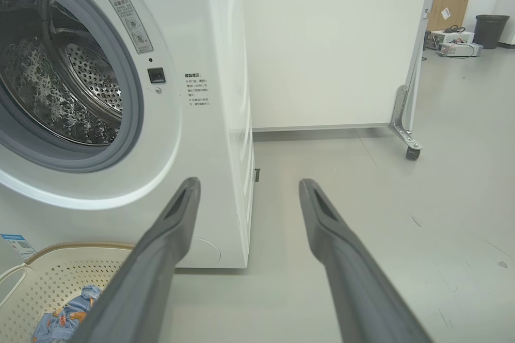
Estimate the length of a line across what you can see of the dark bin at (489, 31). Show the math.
Real size: about 23.8 cm
Edge pixels: (474, 30), (502, 32)
Apparent size = sqrt((502 - 474)^2 + (32 - 30)^2) = 28 px
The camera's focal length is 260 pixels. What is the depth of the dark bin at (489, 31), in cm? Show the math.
Depth = focal length * real size / apparent size = 260 * 23.8 / 28 = 221.0 cm
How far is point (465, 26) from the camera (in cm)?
231.4
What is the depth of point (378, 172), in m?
0.84
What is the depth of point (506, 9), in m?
2.14
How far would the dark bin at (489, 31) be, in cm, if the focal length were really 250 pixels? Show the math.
Depth = focal length * real size / apparent size = 250 * 23.8 / 28 = 212.5 cm
